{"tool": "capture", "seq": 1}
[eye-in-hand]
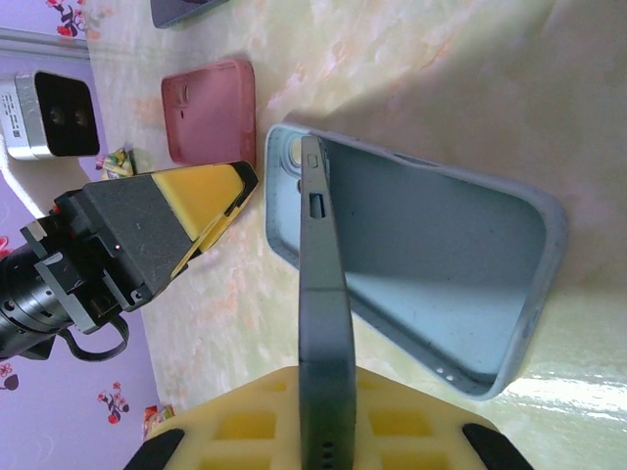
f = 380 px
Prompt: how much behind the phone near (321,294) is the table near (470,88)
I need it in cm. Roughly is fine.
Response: About 6 cm

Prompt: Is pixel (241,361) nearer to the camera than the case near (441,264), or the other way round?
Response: The case near (441,264)

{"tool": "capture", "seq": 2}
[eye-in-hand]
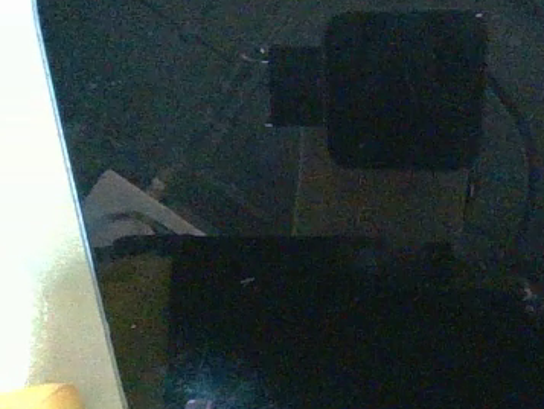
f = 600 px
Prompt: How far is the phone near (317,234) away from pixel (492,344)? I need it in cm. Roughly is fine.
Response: About 3 cm

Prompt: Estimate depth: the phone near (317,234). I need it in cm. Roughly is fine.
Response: About 9 cm

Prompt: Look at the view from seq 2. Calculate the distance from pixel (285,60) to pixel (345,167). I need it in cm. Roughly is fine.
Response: About 2 cm

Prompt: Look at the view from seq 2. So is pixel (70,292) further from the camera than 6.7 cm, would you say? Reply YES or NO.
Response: YES

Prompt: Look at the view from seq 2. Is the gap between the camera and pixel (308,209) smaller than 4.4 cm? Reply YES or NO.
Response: NO

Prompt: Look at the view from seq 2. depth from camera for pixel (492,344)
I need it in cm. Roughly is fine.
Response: About 9 cm

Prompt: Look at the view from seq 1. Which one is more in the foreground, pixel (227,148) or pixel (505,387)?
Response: Pixel (505,387)

